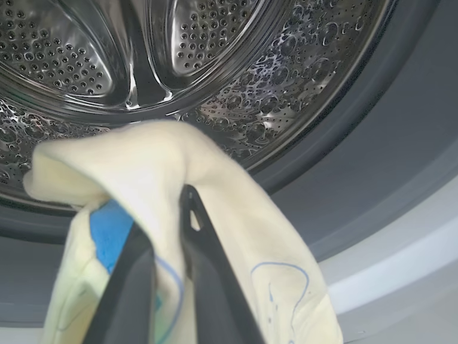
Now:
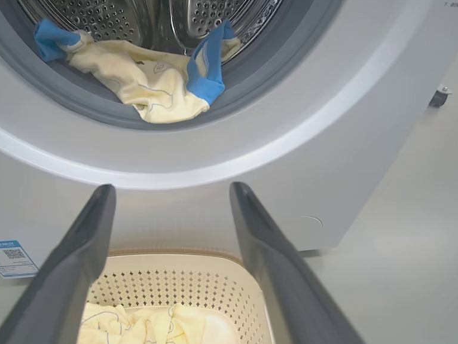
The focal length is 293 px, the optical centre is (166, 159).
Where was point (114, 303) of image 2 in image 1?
out of view
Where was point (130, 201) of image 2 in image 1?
out of view
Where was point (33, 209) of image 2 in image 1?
out of view
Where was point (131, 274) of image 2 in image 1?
out of view
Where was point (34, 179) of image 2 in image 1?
out of view
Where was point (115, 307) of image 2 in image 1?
out of view
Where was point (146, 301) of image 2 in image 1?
out of view
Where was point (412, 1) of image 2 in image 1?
out of view
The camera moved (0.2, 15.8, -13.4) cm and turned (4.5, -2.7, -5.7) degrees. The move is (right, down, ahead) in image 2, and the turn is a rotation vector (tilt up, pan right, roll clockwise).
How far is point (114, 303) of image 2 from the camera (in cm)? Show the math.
In image 1: out of view, so can't triangulate
Depth ≈ 42.2 cm
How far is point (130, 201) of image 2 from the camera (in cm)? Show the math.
In image 1: out of view, so can't triangulate
Depth ≈ 36.9 cm
